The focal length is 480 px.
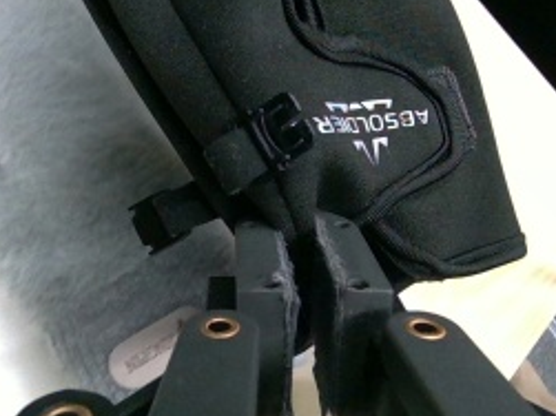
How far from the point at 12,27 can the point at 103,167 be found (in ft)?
0.262

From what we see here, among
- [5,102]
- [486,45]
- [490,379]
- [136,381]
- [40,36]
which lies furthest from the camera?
[486,45]

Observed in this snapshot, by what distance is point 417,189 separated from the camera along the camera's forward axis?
0.131 metres

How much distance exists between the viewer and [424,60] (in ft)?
0.449

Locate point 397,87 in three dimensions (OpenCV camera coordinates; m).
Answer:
(0.032, -0.032, 0.132)

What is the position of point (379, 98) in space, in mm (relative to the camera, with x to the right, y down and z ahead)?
(26, -29, 128)

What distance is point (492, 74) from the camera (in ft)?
1.807

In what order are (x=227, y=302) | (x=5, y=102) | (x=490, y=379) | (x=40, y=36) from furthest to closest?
1. (x=40, y=36)
2. (x=5, y=102)
3. (x=227, y=302)
4. (x=490, y=379)

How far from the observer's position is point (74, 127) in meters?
0.185

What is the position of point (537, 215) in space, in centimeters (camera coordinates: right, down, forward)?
(23.7, 0.7, 45.4)

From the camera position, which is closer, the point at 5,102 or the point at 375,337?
the point at 375,337

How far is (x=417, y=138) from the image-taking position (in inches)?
5.27

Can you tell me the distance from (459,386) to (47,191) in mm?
157

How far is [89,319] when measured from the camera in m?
0.162

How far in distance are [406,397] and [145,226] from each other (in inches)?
2.62

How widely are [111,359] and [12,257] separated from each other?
5.1 cm

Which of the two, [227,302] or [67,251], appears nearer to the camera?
[227,302]

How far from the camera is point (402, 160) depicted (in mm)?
130

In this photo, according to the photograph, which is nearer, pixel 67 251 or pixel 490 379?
pixel 490 379

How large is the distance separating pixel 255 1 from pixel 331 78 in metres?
0.026

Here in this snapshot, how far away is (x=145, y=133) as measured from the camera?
0.644 feet

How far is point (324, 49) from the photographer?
0.117 meters

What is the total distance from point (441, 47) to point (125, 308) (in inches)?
5.18
